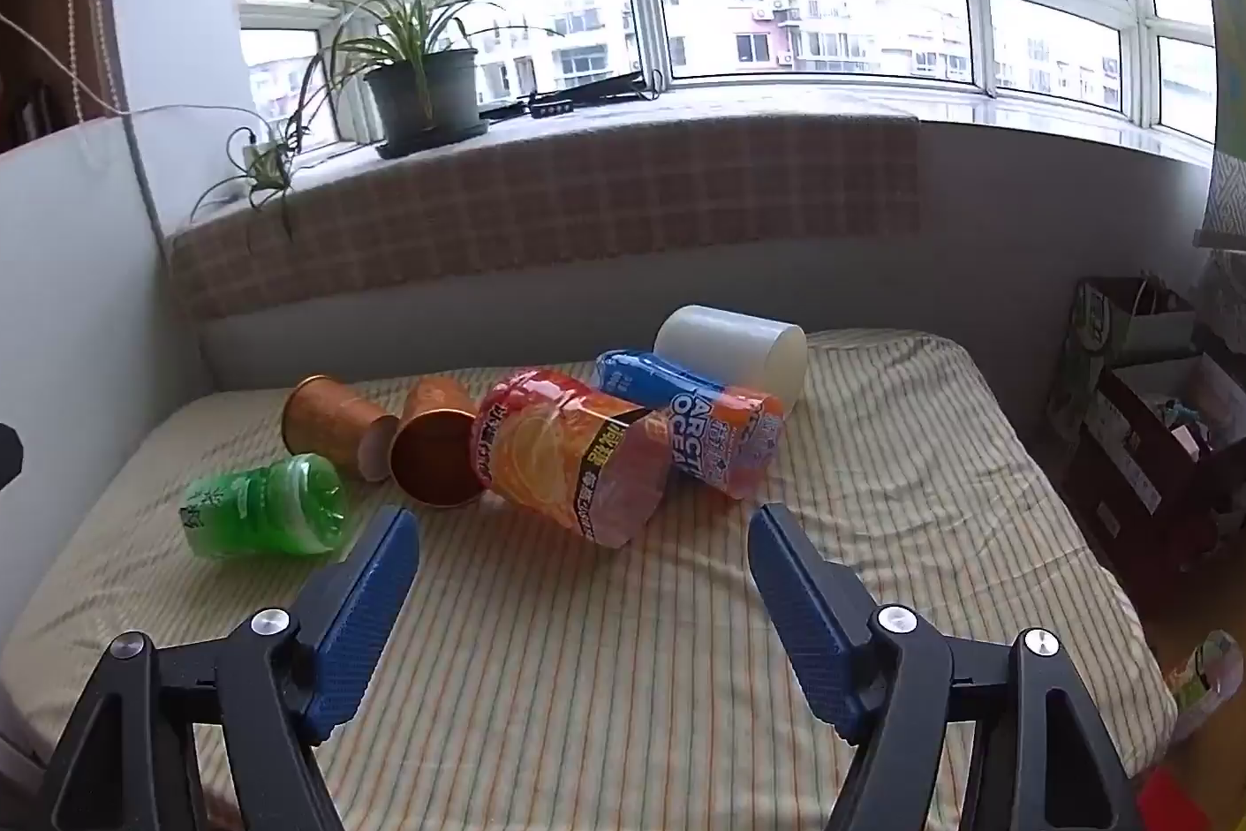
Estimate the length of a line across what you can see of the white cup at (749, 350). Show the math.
Physical size: about 10.6 cm
Edge pixels: (671, 315), (804, 375)
Size in pixels = sqrt((804 - 671)^2 + (375 - 315)^2) = 146 px
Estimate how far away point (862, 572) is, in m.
0.247
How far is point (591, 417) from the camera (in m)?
0.282
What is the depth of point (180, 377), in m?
0.612
